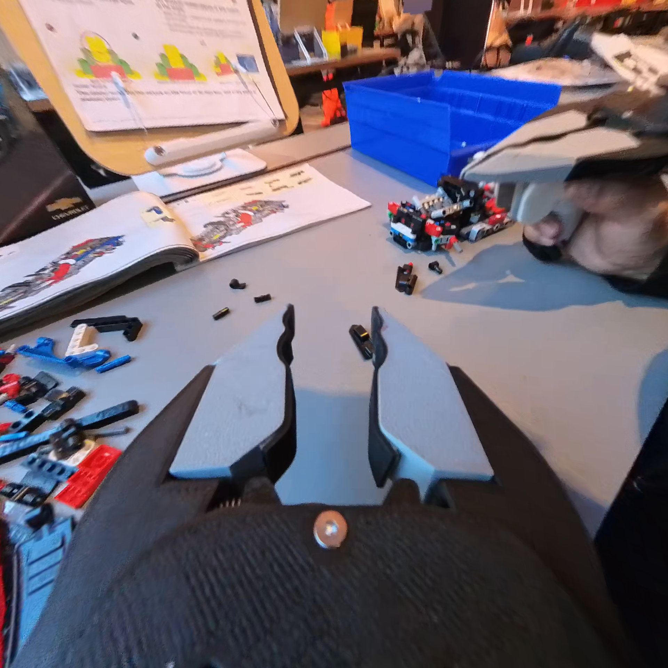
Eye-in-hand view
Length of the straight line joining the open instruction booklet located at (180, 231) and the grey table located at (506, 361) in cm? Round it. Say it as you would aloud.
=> Thirty-six centimetres
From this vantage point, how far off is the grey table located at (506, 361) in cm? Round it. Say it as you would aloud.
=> Twenty-one centimetres
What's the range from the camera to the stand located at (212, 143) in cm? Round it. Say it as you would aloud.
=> Forty-one centimetres
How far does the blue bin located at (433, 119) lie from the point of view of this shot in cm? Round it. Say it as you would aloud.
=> Thirty-eight centimetres
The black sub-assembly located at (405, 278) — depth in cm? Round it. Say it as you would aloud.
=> Twenty-eight centimetres
